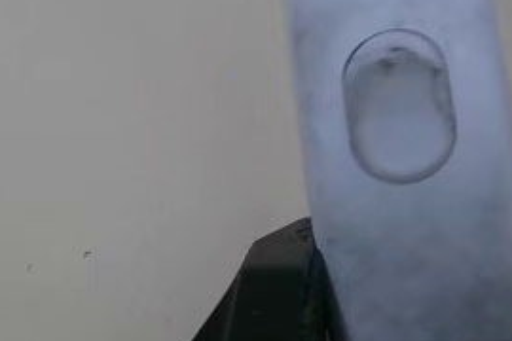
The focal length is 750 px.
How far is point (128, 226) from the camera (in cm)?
10.7
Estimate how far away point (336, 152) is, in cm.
8.4
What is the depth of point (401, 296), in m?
0.08
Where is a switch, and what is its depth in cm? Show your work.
Location: (406, 116)
Endpoints: (348, 115), (449, 101)
Size in the image = √((449 − 348)² + (115 − 101)²) = 102 px
Physical size ≈ 1.1 cm
Distance from the camera = focal length × physical size / size in the image = 750 × 1.1 / 102 = 8.1 cm
